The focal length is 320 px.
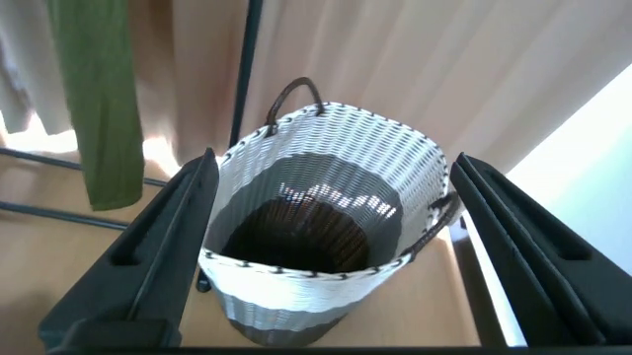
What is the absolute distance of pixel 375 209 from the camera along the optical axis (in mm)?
819

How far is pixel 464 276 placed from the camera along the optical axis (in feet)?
3.456

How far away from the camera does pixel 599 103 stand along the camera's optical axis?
2.544 feet

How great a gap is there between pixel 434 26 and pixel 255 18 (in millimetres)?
409

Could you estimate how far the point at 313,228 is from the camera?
0.897 meters

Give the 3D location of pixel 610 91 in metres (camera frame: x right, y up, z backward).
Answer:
(0.727, 0.215, -0.759)

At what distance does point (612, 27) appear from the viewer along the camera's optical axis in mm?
677

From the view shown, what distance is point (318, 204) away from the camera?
869mm

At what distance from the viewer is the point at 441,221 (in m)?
0.453

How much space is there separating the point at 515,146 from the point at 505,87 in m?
0.240

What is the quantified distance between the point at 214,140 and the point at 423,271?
77.3 cm

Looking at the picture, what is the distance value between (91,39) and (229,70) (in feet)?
1.516

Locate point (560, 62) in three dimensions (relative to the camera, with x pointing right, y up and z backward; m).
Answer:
(0.590, 0.278, -0.743)

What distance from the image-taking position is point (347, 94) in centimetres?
80.8

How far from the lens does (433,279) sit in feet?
3.331

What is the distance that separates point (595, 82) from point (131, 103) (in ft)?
3.308

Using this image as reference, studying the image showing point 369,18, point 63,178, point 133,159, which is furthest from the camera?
point 63,178

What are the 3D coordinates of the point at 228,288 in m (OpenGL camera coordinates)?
(-0.117, -0.153, -0.443)

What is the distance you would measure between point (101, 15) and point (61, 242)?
0.661m

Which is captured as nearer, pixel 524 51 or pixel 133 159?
pixel 133 159

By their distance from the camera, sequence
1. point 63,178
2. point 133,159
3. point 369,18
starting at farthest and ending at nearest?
point 63,178 > point 369,18 > point 133,159

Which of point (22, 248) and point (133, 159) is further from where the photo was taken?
point (22, 248)
